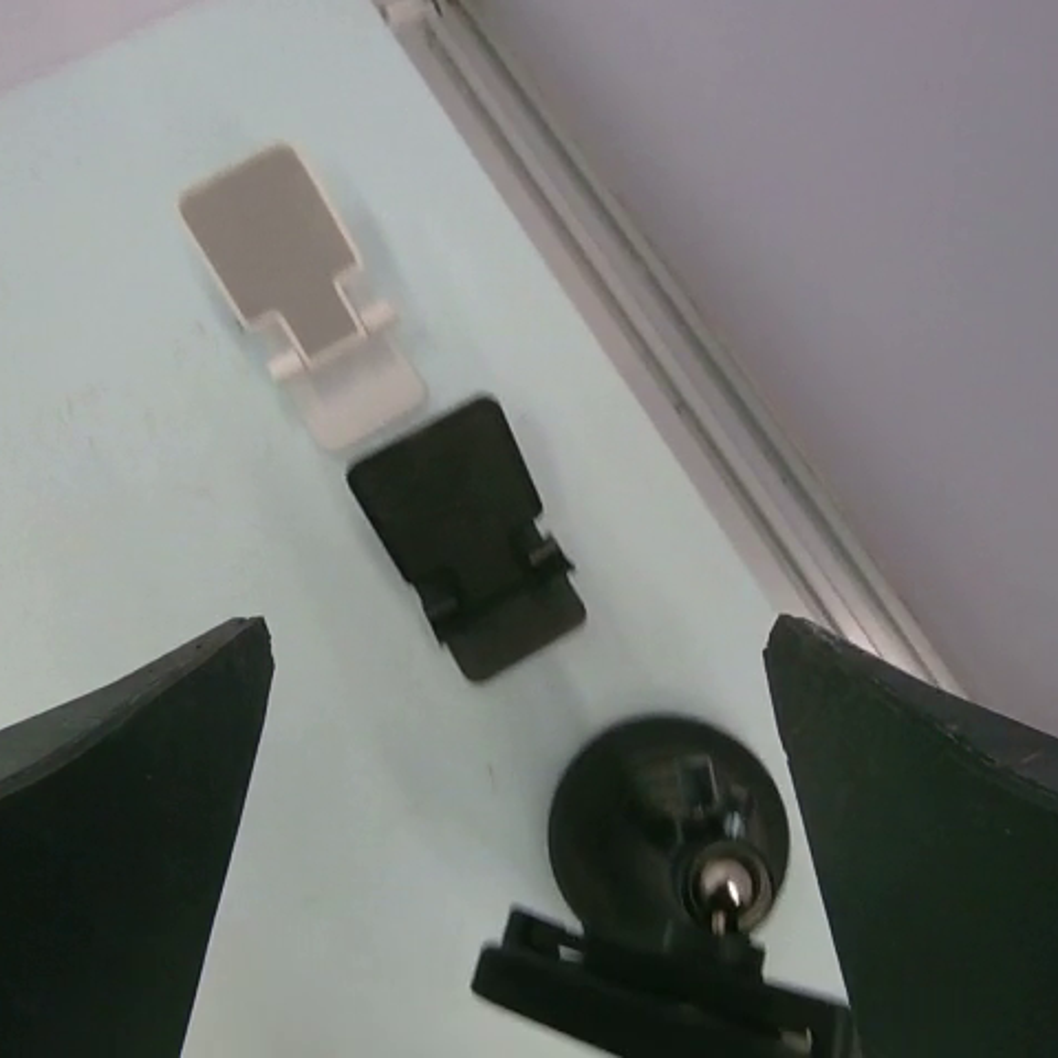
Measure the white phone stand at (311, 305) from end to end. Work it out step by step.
True size ≈ 14.8 cm
Edges: (230, 168), (383, 426)
Size in the image = √((383 - 230)² + (426 - 168)²) = 300 px
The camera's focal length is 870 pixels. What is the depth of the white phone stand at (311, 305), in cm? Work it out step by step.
Distance from the camera = focal length · true size / size in the image = 870 · 14.8 / 300 = 42.9 cm
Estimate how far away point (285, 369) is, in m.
0.409
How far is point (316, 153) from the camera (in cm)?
53.0
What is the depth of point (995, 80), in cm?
25.1
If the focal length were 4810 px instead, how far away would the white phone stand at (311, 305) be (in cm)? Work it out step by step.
Distance from the camera = focal length · true size / size in the image = 4810 · 14.8 / 300 = 237.3 cm
